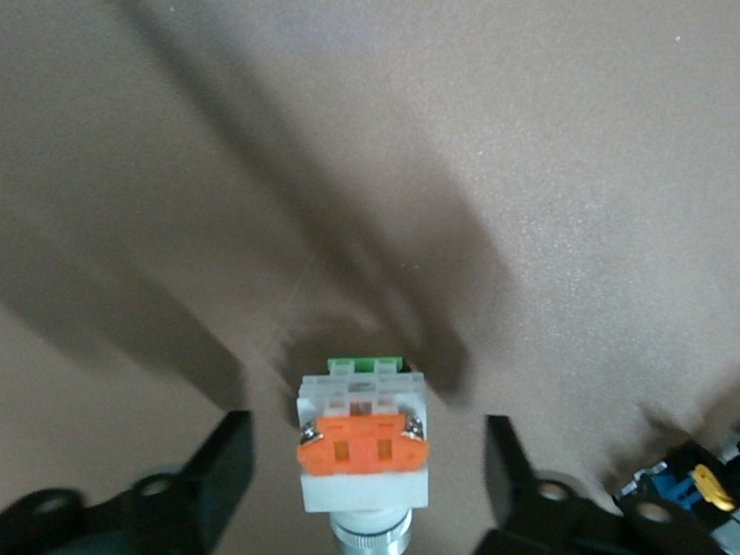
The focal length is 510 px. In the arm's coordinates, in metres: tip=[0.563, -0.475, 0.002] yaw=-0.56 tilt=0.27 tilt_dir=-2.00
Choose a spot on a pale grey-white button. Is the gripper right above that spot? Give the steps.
Pale grey-white button: pixel (363, 452)
Where the gripper would land: (369, 453)
Gap right in the image ≈ -0.001 m
Gap up in the image ≈ 0.018 m
Image right, in the arm's axes = (cos(yaw), sin(yaw)) = (cos(-0.56), sin(-0.56)) = (0.847, -0.531)
Image up, in the arm's axes = (-sin(yaw), cos(yaw)) = (0.531, 0.847)
Move = gap right · image right + gap up · image up = -0.001 · (0.847, -0.531) + 0.018 · (0.531, 0.847) = (0.009, 0.016) m
Target = tip + move = (0.563, -0.475) + (0.009, 0.016) = (0.572, -0.459) m
Length of the move = √(0.009² + 0.016²) = 0.018 m
Lined up (within 0.02 m)? 0.018 < 0.02, so yes
